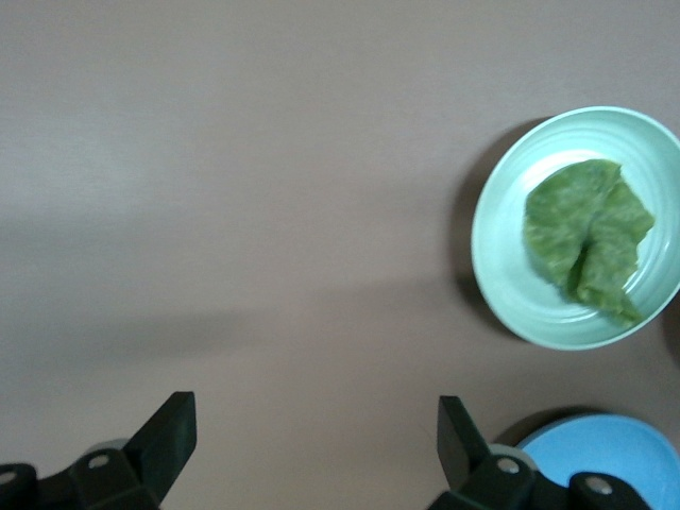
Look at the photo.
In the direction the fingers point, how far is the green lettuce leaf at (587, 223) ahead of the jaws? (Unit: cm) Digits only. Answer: 19.0
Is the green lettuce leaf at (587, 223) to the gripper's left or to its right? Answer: right
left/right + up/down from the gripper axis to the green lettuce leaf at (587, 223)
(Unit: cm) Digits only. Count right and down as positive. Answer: (21.7, -7.6)
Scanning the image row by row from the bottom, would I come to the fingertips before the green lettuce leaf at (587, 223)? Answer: yes
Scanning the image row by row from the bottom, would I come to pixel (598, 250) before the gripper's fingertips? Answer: no
